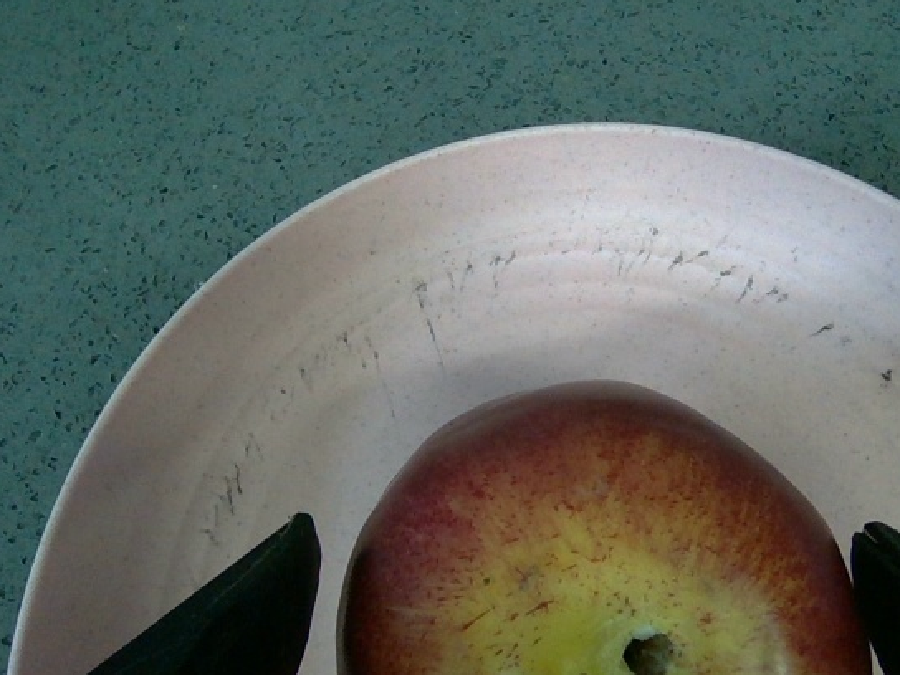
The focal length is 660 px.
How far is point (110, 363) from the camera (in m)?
0.182
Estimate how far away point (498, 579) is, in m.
0.075
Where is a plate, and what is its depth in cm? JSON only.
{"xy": [725, 273], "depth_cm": 17.2}
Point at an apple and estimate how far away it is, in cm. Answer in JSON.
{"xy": [593, 599], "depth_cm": 7.4}
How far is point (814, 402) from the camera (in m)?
0.160
